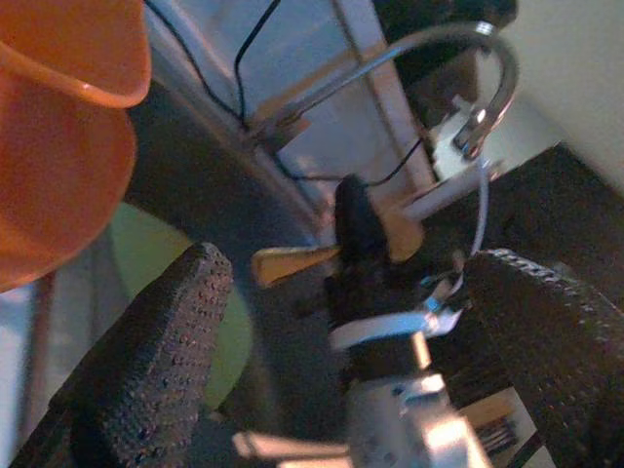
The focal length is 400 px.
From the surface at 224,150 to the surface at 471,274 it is 45.6 centimeters.
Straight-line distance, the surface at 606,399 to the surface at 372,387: 17.4 centimeters.
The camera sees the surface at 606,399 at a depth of 6.2 centimeters.
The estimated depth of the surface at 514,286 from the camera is 8.8 centimeters.
